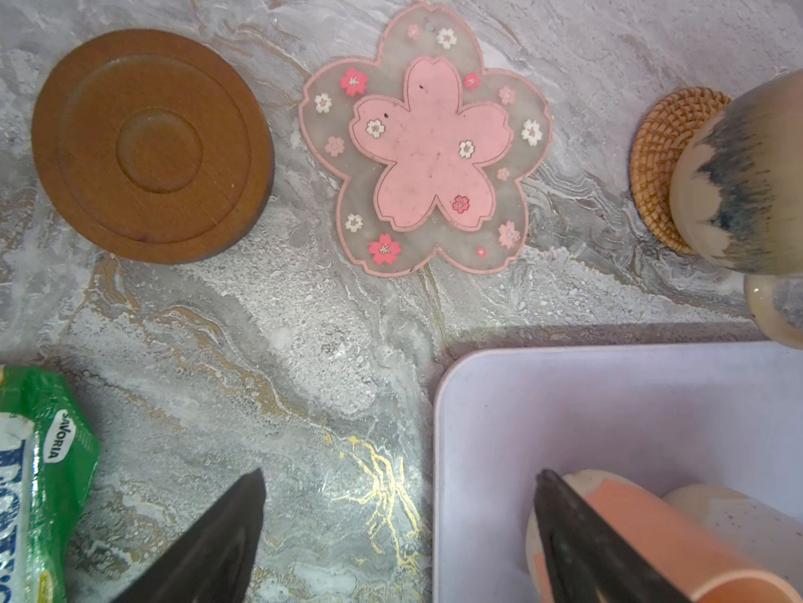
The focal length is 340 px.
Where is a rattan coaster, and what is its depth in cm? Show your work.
Pixel: (657, 168)
Endpoints: (654, 235), (690, 87)
Size in pixels = √((690 − 654)² + (235 − 87)²) = 152 px
Physical size ≈ 9.9 cm
Distance = focal length × physical size / size in pixels = 340 × 9.9 / 152 = 22.1 cm
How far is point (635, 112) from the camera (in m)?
0.23
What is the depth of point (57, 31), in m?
0.17
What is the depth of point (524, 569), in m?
0.22
